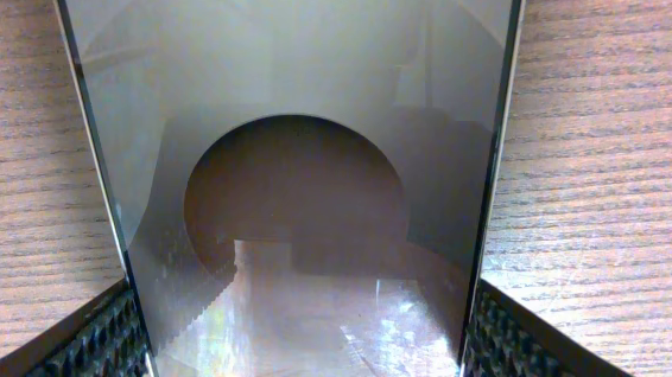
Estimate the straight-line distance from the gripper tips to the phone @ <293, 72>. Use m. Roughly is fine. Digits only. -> 0.06
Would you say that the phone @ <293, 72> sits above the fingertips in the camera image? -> yes
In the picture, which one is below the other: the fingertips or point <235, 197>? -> the fingertips
